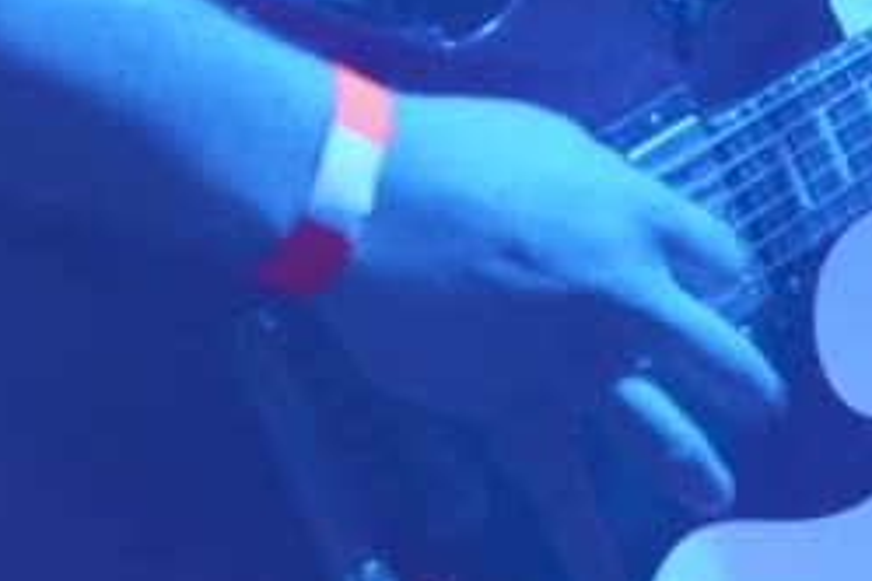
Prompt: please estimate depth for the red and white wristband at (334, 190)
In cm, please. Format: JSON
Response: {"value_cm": 93.1}

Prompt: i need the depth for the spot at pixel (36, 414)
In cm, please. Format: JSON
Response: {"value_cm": 93.1}

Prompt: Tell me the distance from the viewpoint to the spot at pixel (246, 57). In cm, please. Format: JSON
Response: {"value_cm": 92.2}

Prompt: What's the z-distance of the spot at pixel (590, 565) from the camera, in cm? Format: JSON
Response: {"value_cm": 107.1}

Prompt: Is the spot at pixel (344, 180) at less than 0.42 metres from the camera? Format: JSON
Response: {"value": false}

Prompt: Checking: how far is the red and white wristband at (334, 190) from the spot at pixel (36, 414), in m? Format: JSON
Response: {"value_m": 0.106}

